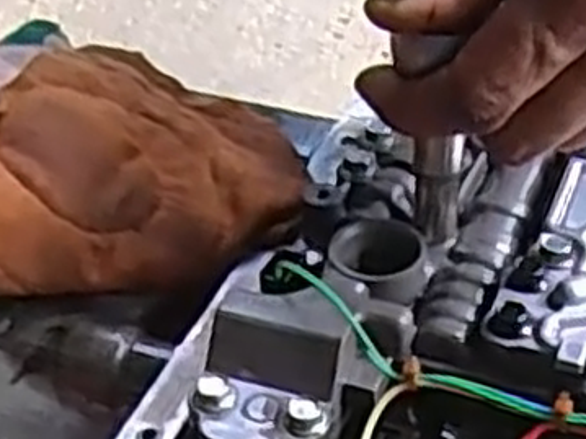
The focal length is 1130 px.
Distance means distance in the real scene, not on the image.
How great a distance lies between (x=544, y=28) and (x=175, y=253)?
6.74 inches

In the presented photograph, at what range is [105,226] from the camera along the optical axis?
401 mm

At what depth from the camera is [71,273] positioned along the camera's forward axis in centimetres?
39.3

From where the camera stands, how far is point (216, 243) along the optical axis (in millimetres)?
422

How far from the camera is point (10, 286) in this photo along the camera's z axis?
1.280 ft

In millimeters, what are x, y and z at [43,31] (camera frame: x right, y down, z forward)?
(-106, -80, 505)

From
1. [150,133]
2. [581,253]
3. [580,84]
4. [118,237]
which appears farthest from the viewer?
[150,133]

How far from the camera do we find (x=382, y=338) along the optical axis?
0.344 m

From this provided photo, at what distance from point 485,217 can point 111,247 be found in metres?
0.130

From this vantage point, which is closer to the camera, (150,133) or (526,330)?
(526,330)

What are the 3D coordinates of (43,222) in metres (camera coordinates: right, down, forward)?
(-0.081, 0.001, 0.384)

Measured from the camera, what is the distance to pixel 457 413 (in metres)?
0.355

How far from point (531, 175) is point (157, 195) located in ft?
0.447

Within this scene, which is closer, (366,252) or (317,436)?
(317,436)

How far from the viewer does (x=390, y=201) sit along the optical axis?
15.88 inches

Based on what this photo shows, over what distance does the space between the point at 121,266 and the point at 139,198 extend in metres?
0.027

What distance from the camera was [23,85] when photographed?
43.0 cm

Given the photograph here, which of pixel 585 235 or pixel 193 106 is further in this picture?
pixel 193 106

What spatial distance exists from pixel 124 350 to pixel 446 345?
11.5 centimetres

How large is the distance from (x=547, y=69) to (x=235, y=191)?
0.167 meters

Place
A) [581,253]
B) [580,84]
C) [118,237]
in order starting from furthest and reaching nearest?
1. [118,237]
2. [581,253]
3. [580,84]

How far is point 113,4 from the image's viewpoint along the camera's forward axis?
193.1 centimetres

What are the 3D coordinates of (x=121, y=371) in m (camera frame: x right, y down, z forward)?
(-0.058, 0.052, 0.393)
